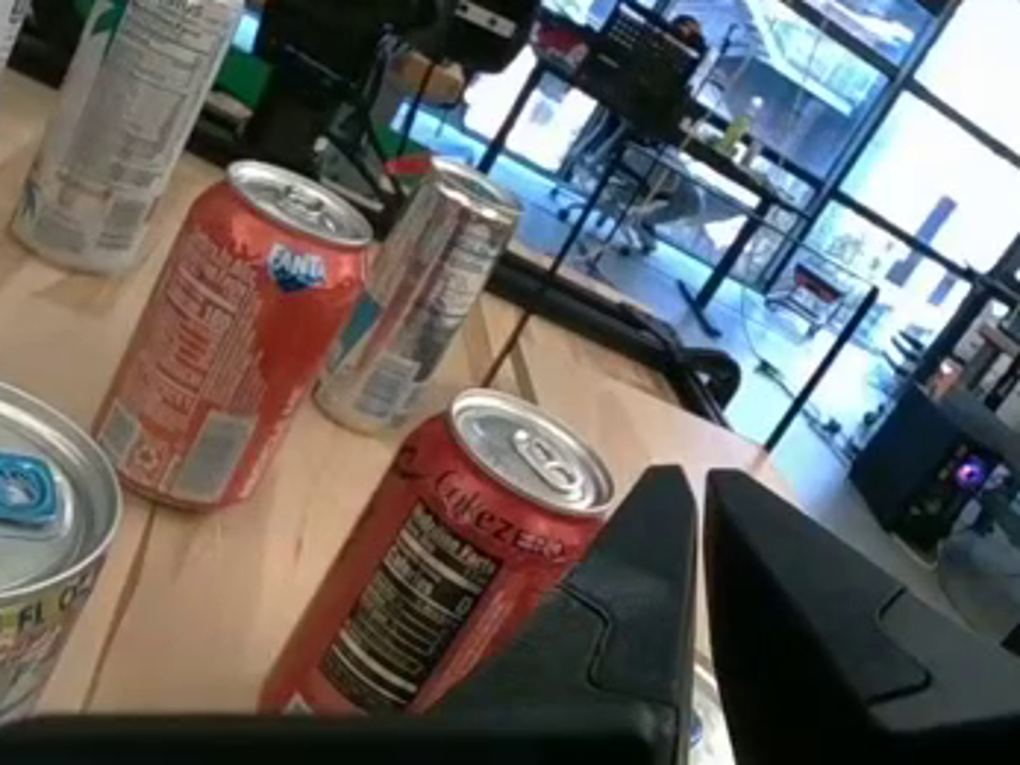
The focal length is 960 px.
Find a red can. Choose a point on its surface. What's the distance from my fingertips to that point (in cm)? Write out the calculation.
Where the fingertips would meet: pixel (719, 517), depth ≈ 10.9 cm
Red can: pixel (263, 275), depth ≈ 32.1 cm
Ahead = object depth − fingertip depth = 32.1 − 10.9 = 21.2 cm
Right of the fingertips ≈ -13.2 cm
Down from the fingertips ≈ -4.5 cm
Total distance = √(ahead² + right² + down²) = √(21.2² + (-13.2)² + (-4.5)²) = 25.4 cm
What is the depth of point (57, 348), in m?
0.371
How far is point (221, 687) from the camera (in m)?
0.285
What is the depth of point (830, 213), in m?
4.710
